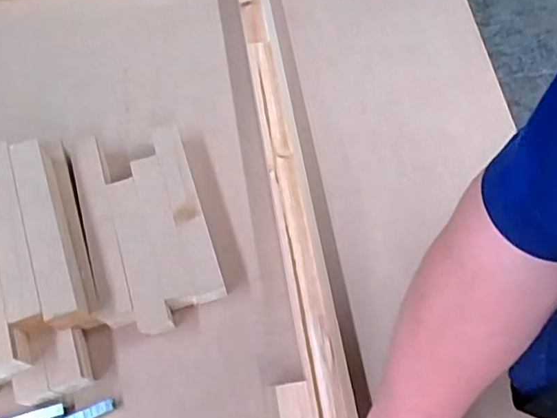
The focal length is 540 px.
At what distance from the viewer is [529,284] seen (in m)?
0.289

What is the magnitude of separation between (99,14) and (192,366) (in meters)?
0.490

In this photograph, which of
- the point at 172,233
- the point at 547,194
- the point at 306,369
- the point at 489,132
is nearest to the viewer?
the point at 547,194

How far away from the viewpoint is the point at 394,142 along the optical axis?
0.640 metres

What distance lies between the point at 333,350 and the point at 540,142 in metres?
0.311

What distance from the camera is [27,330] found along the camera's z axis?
49.4cm

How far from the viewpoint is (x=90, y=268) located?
0.518 m

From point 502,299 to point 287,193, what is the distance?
31.1 centimetres

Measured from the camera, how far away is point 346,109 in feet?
2.116

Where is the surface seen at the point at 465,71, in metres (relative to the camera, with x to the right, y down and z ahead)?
(0.232, -0.170, 0.678)

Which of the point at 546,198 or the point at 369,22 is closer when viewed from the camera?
the point at 546,198

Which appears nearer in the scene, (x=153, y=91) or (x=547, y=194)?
(x=547, y=194)

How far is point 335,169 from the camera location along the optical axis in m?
0.612

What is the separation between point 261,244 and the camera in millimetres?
583

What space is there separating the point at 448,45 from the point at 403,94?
0.101 metres

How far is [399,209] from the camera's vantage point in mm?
597

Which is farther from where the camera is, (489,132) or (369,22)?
(369,22)

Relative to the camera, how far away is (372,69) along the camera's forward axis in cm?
68.6

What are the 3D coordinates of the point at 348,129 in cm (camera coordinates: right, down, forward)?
(8.2, -9.3, 63.6)

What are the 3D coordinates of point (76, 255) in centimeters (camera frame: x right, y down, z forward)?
(-19.3, 4.5, 51.0)

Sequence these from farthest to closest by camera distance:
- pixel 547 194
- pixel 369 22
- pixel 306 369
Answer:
pixel 369 22 → pixel 306 369 → pixel 547 194

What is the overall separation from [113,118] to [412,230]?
37.7cm

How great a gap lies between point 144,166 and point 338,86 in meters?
0.254
